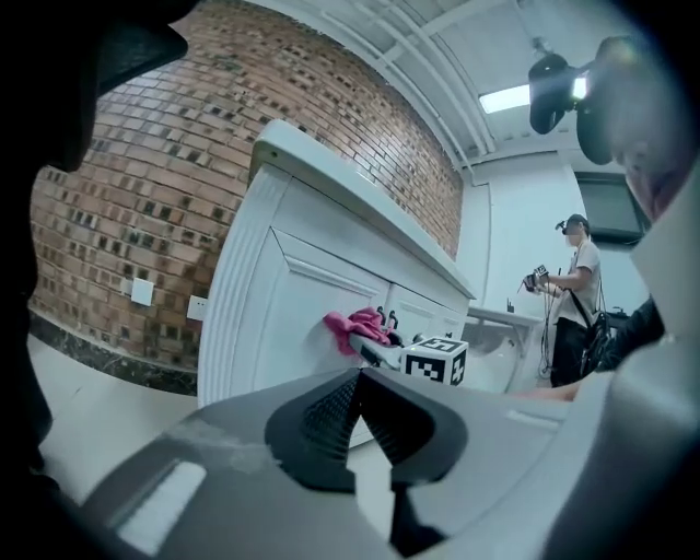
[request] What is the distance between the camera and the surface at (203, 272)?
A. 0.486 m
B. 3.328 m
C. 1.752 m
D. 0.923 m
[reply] A
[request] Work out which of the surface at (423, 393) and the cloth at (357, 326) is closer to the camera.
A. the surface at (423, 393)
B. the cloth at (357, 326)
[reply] A
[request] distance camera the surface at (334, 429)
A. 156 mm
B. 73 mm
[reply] B
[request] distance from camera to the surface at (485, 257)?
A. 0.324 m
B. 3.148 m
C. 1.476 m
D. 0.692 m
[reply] C
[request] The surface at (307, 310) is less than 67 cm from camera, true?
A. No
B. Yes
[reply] B
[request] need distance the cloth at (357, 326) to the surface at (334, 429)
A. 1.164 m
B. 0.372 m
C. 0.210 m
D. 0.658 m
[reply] C
